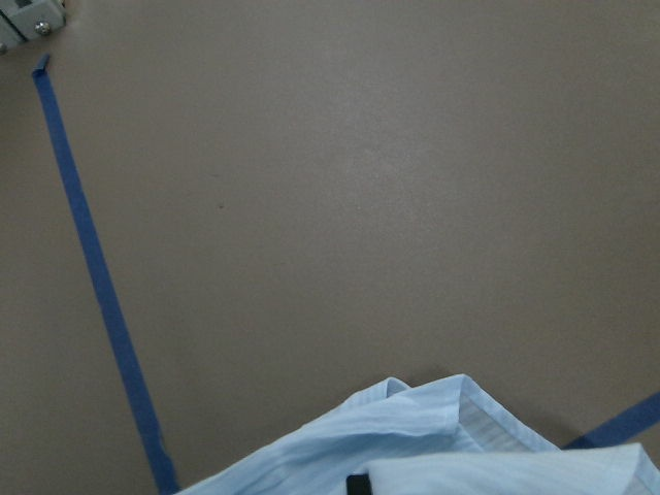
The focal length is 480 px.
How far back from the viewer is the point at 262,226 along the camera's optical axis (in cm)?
25.9

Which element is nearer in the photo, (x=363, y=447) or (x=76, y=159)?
(x=363, y=447)

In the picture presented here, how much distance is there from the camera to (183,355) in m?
0.235

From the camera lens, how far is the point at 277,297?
242mm

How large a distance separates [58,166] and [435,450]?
0.873 feet

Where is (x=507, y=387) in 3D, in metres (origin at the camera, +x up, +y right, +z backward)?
(-0.063, 0.078, -0.212)

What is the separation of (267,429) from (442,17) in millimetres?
264

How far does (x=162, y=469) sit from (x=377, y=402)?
102 mm

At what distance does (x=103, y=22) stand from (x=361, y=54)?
188 millimetres

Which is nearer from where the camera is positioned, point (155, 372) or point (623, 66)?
point (155, 372)

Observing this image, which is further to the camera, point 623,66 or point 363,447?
point 623,66

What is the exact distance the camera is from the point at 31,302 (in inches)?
10.11

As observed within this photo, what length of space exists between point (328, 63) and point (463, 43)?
83 mm

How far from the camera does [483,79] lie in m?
0.279

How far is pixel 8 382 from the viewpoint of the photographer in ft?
0.789

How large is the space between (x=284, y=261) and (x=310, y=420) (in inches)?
3.14

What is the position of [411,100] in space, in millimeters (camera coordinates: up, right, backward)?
(85, 47, -279)

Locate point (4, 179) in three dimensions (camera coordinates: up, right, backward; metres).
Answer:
(0.041, -0.201, -0.292)

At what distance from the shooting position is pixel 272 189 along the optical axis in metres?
0.267

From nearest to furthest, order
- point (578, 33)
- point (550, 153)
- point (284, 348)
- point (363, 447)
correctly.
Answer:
point (363, 447)
point (284, 348)
point (550, 153)
point (578, 33)

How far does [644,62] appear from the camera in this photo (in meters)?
0.271

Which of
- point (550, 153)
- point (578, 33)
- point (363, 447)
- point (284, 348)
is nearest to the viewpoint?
point (363, 447)

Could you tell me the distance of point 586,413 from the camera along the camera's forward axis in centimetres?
20.4
